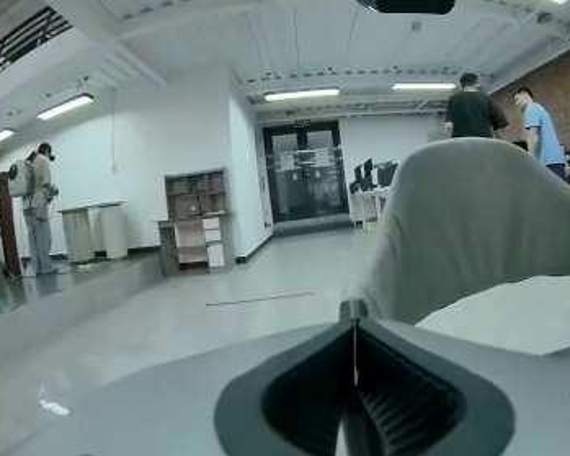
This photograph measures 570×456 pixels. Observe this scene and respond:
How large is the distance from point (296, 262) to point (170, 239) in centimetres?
171.7

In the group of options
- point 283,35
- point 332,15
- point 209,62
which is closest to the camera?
point 332,15

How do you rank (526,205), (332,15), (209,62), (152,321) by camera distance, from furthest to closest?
(209,62) → (332,15) → (152,321) → (526,205)

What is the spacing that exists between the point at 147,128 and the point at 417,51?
14.129ft

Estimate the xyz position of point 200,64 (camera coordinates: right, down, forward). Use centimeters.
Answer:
(-136.6, -232.8, 320.0)

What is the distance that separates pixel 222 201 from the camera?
333.5 centimetres

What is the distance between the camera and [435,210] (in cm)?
32.8

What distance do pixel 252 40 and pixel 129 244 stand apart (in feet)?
10.962

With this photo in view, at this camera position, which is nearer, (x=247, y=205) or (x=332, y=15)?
(x=332, y=15)

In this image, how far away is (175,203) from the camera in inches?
135.06

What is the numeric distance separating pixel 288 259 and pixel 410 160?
10.123 feet

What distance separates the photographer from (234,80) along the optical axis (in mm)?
3498

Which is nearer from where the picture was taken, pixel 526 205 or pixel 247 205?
pixel 526 205

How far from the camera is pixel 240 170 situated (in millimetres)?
3649

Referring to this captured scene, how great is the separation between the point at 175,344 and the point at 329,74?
14.054 feet

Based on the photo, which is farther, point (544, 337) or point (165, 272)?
point (165, 272)

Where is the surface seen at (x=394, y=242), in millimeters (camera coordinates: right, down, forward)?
(141, 22, 299)

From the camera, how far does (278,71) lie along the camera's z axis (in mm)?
3581

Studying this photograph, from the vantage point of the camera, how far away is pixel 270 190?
4.746m

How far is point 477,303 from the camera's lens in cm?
118.1

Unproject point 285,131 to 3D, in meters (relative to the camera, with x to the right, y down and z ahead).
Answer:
(-0.052, -1.878, 4.631)

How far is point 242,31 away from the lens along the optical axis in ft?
8.373

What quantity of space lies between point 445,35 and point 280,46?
2.404m
